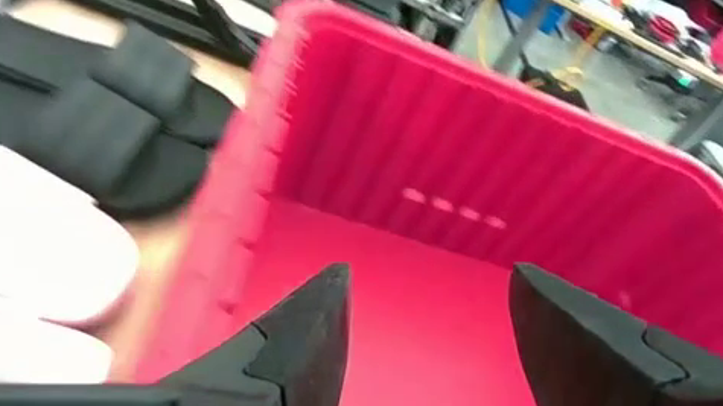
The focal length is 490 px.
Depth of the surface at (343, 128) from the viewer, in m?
0.435 m
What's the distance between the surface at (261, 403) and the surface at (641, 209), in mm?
514 mm
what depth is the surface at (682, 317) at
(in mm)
433 mm
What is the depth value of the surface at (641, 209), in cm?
47.7 cm
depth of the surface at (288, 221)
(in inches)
18.7 in
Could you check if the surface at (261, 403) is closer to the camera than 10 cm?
yes
